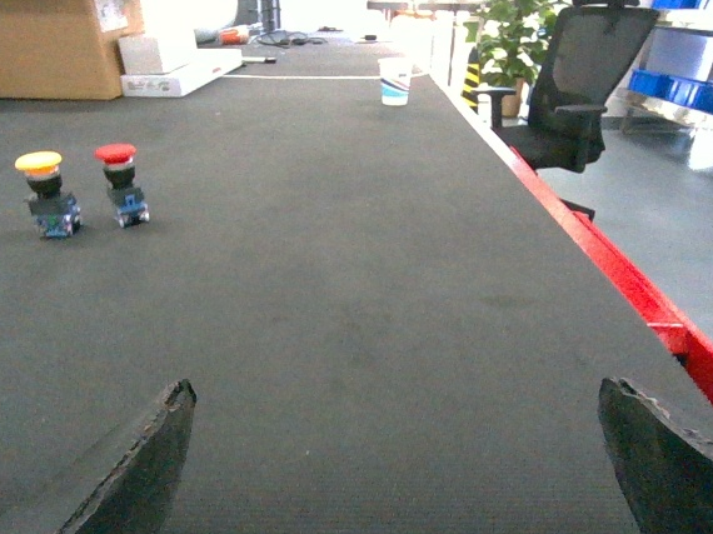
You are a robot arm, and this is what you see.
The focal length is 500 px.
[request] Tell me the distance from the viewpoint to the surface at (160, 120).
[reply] I'd estimate 96.9 cm.
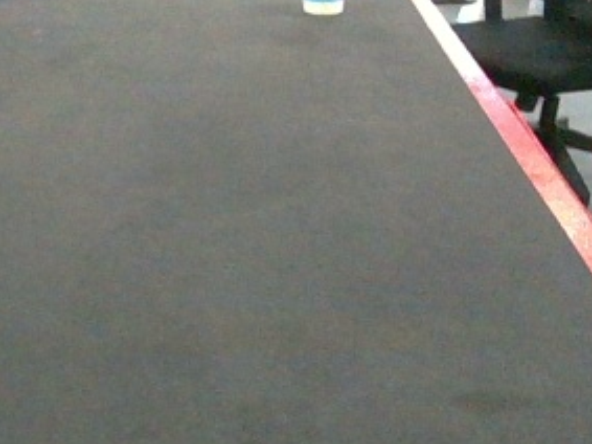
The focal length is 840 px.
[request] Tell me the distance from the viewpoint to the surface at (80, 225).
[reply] I'd estimate 60.6 cm.
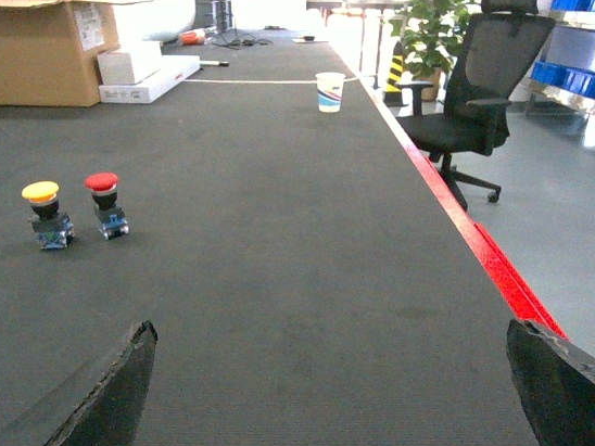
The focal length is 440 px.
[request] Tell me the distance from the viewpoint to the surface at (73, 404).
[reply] I'd estimate 7.0 cm.
